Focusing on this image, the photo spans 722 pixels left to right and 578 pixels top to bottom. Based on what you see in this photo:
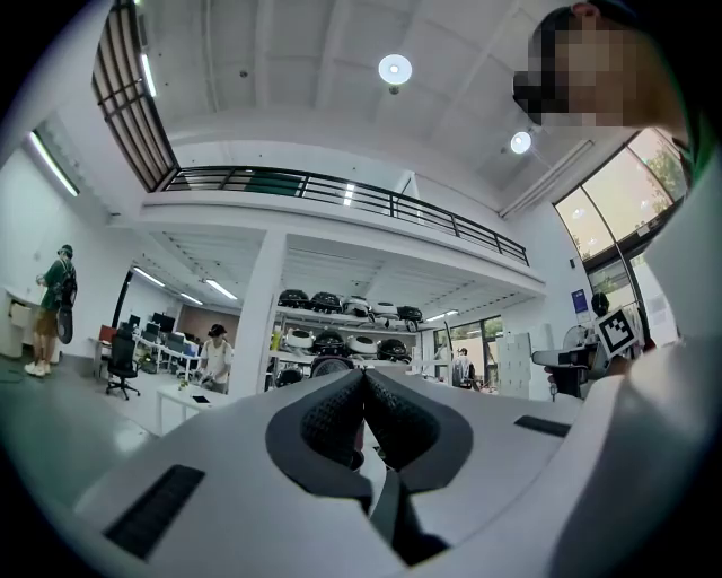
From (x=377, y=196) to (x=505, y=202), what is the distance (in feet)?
15.216

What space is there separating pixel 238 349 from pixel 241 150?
19.636ft

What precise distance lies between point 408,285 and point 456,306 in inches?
84.32

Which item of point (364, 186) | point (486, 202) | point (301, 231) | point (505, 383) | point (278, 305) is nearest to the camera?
point (278, 305)

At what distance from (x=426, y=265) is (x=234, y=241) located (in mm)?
2919

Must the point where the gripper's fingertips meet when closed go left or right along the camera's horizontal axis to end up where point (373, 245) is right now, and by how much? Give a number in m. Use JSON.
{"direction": "right", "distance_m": 0.145}

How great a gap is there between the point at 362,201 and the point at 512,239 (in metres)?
4.576

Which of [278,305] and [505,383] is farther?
[505,383]

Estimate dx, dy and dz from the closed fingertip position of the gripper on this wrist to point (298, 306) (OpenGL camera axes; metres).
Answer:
(-0.619, -0.123, -1.498)

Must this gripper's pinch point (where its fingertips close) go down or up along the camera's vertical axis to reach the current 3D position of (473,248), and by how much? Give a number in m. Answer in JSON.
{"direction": "up", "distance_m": 0.663}

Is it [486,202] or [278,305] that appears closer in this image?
[278,305]

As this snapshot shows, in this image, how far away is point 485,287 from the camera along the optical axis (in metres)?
3.213

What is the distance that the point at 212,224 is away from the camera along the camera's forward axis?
1543 millimetres

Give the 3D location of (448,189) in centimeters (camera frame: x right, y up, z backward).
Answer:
(218.9, 249.3, -365.4)

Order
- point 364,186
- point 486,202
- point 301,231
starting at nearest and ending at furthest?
point 301,231 < point 364,186 < point 486,202

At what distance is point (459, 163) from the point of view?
375.0 cm

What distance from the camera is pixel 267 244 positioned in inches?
64.23

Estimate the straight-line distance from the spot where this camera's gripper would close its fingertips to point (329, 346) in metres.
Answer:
1.552

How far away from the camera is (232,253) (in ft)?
8.540

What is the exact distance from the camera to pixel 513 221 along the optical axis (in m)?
3.961

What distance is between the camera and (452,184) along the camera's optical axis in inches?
139.00

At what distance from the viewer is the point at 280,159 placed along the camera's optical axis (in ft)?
14.140

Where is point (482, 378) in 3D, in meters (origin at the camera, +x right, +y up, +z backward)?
(3.859, -2.877, -4.395)

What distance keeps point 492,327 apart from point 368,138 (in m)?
6.349

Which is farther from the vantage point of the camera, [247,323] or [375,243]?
[375,243]

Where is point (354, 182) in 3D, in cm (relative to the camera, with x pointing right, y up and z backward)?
(-10.1, 175.6, -255.5)

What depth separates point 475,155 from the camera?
3.429 metres
